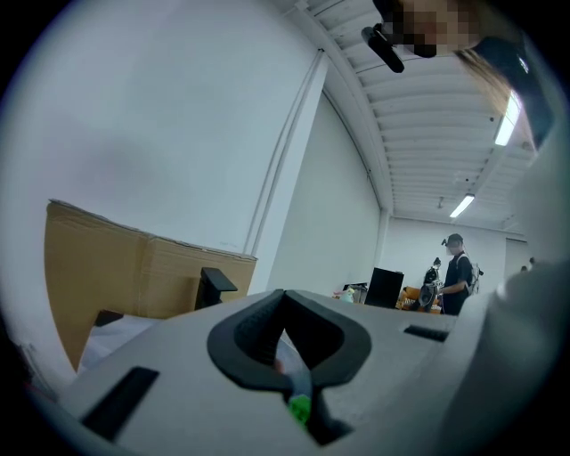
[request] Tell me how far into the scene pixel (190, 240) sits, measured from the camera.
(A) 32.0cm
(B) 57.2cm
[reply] A
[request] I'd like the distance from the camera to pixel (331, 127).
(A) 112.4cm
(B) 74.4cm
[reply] A
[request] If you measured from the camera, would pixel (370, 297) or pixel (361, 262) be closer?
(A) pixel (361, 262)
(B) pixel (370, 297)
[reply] B
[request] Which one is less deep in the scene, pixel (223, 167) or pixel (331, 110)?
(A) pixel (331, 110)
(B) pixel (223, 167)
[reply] B
